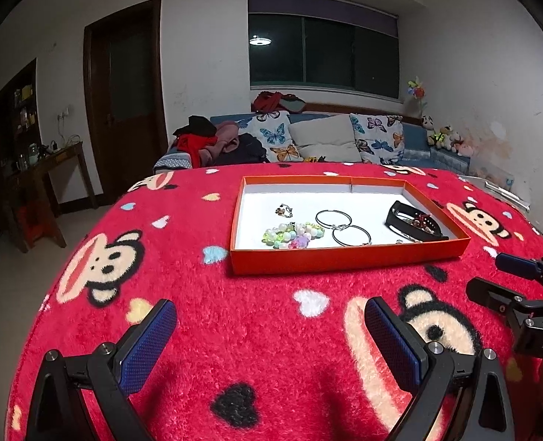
From the viewpoint of this photo, point (408, 207) is 306mm away.
Seen from the camera, point (265, 376) lies at a depth of 129mm.
The direct distance between point (408, 207) and point (265, 376) works out to 306mm.
Judging by eye, point (331, 163) is 541mm from the camera.
